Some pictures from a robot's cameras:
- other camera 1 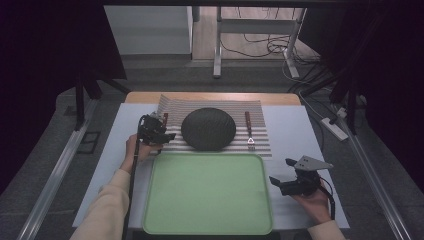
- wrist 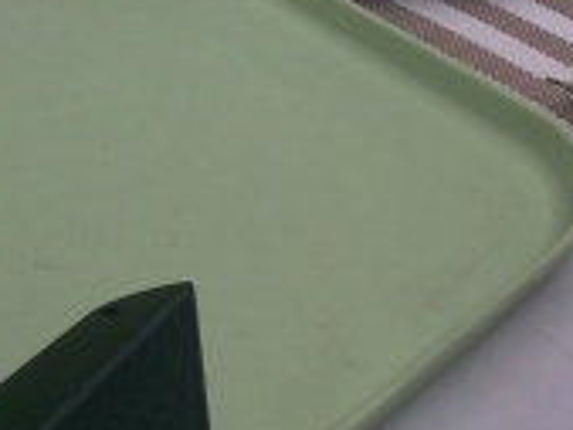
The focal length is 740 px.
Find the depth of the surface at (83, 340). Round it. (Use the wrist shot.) 8 centimetres
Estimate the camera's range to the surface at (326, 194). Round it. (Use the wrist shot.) 20 centimetres
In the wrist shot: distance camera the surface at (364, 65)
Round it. 23 centimetres
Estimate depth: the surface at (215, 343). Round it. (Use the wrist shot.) 17 centimetres
